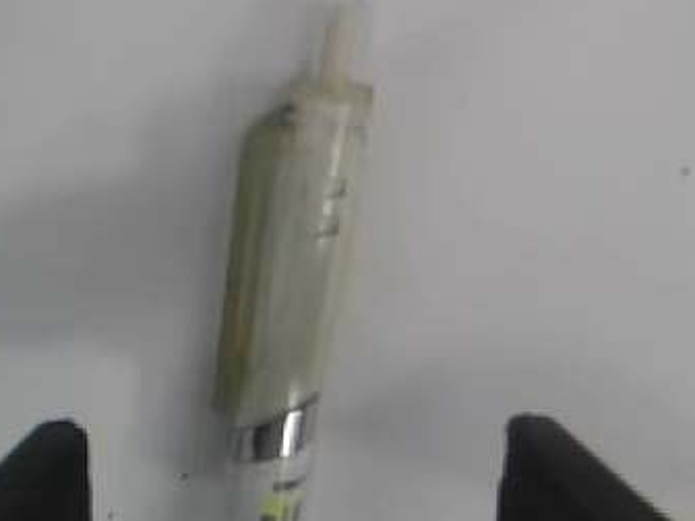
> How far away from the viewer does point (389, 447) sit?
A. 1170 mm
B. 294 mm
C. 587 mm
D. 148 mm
D. 148 mm
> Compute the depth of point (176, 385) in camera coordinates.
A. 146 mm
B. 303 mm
A. 146 mm
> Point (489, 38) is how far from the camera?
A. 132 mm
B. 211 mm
A. 132 mm
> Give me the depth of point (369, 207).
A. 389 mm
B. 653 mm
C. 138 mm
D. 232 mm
C. 138 mm
